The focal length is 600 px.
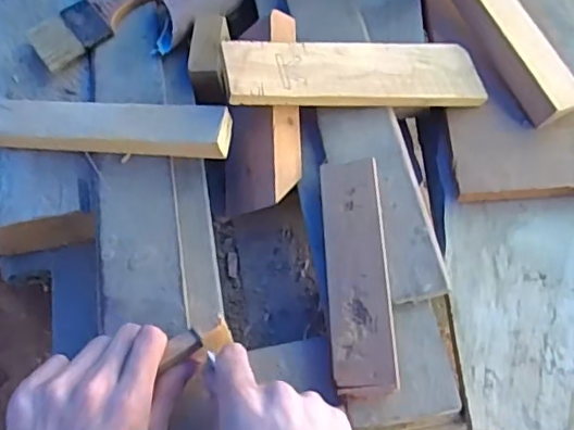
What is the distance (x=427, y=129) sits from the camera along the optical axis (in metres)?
0.588

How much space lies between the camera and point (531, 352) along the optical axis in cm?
47.8

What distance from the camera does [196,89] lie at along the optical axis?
0.568 m

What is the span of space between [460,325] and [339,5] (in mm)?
326

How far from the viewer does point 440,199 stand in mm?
550

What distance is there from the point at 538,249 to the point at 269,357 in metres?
0.248

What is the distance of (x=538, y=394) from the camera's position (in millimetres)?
463

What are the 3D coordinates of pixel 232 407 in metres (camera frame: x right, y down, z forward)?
(-0.032, 0.114, 0.355)

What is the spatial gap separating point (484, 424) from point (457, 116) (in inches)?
10.57

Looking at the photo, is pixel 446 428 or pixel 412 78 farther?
pixel 412 78

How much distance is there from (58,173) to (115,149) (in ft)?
0.210

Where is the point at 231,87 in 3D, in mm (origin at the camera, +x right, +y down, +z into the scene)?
(-44, -101, 475)

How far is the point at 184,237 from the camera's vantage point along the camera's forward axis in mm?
484

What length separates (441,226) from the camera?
53.4cm

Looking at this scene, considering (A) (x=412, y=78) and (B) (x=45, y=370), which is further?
(A) (x=412, y=78)

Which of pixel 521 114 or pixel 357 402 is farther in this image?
pixel 521 114

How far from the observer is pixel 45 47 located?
1.881ft

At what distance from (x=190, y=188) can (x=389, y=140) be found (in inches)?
6.83

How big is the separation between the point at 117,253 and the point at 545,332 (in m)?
0.347

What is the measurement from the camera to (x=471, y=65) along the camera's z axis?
570 millimetres

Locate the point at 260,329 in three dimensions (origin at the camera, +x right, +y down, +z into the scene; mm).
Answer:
(-23, 98, 513)

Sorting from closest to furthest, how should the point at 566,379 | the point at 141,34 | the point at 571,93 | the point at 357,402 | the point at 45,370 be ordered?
the point at 45,370 → the point at 357,402 → the point at 566,379 → the point at 571,93 → the point at 141,34

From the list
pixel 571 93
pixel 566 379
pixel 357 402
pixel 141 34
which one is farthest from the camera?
pixel 141 34
